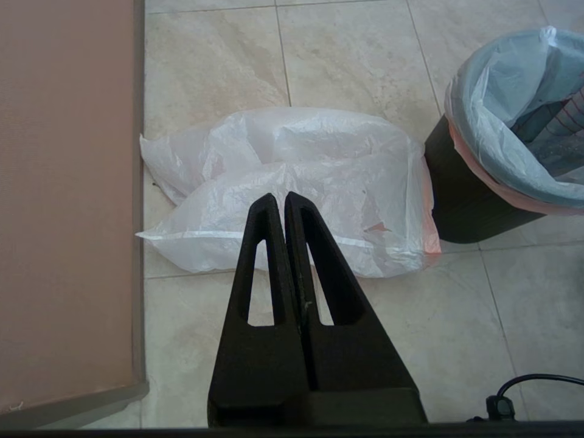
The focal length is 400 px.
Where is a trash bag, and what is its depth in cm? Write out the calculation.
Position in the image: (336, 156)
Edge pixels: (160, 187), (431, 195)
Span in the image = √((431 − 160)² + (195 − 187)²) = 271 px
True span ≈ 45.6 cm
Distance = focal length × true span / span in the image = 400 × 45.6 / 271 = 67.3 cm
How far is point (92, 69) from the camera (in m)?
0.602
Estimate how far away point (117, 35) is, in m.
0.723
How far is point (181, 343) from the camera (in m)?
0.659
